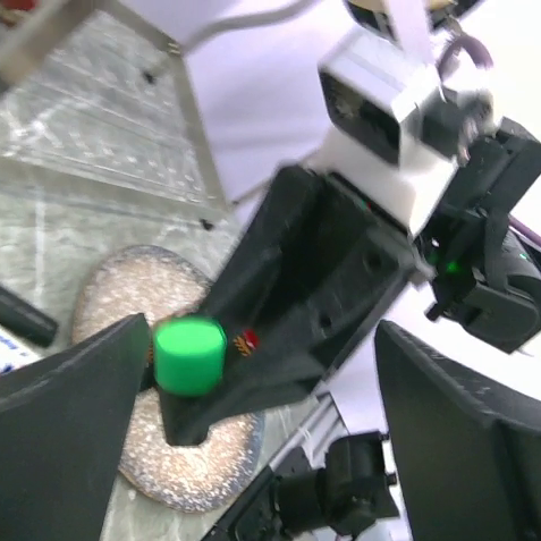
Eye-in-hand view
The gap between the jaw tips and the green cap is about three centimetres.
